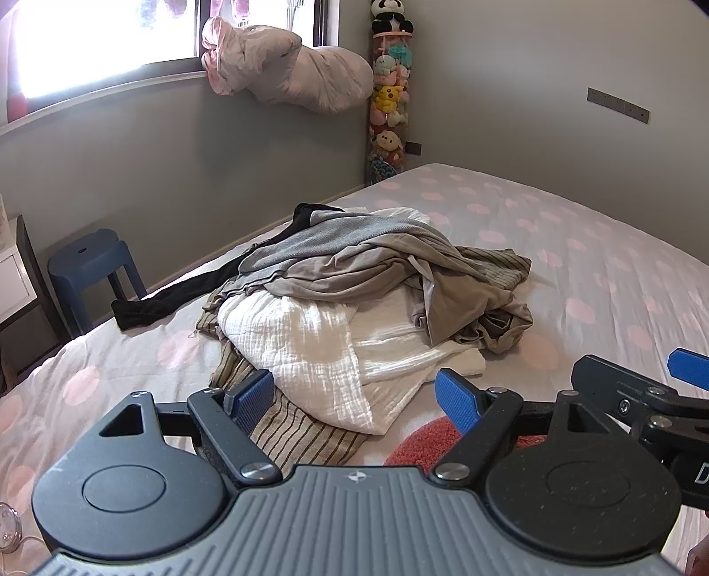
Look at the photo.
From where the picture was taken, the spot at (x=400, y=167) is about 2230 mm away.
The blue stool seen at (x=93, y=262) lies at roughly 710 mm from the camera.
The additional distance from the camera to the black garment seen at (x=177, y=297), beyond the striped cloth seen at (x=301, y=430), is 189 mm.
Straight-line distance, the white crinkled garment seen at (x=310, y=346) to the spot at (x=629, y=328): 607 mm.
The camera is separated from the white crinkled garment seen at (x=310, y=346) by 387 mm.
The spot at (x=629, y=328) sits 493 mm from the camera.
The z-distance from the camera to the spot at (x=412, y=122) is 2133 mm.
